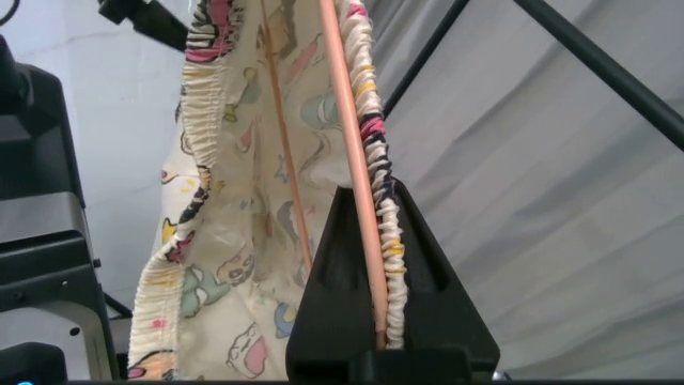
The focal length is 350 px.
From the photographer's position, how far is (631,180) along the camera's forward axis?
109.6 centimetres

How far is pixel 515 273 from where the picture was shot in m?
1.420

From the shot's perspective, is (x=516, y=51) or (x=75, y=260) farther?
(x=516, y=51)

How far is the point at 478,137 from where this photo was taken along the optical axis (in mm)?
1485

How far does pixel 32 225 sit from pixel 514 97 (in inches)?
57.79

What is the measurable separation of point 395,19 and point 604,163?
1.124 meters

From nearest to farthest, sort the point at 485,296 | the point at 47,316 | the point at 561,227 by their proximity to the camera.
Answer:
the point at 47,316 → the point at 561,227 → the point at 485,296

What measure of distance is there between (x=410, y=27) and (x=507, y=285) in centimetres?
122.4

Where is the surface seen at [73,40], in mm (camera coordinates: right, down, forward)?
(-1167, -669, 1503)

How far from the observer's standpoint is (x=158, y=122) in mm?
1454

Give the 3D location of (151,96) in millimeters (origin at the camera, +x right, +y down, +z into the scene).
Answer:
(-830, -423, 1520)

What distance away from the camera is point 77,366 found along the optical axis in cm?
31.0

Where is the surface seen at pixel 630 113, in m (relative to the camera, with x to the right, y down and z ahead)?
(0.875, -0.237, 1.031)

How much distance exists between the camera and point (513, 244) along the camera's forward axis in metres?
1.408

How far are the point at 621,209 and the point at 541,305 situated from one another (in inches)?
18.53

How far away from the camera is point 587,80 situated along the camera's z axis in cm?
114.9

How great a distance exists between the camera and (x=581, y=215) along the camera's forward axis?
1.219 m

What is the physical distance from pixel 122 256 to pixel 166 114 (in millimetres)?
683

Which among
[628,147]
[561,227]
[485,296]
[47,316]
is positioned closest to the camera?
[47,316]

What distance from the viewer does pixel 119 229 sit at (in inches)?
44.28

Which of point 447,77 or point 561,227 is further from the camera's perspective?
point 447,77

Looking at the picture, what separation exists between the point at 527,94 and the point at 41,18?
6.741 feet

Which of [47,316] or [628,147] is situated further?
[628,147]
